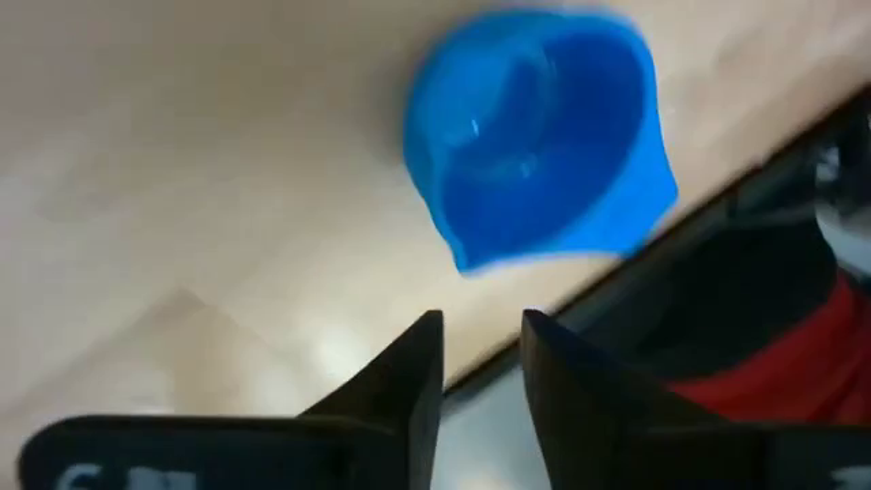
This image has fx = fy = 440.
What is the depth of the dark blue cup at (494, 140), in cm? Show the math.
Real span ≈ 7.1 cm
Edge pixels: (403, 153), (659, 118)
Span in the image = √((659 − 403)² + (153 − 118)²) = 258 px
Distance = focal length × real span / span in the image = 440 × 7.1 / 258 = 12.1 cm
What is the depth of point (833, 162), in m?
0.24
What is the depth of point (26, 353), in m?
0.11
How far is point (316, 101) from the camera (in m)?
0.11
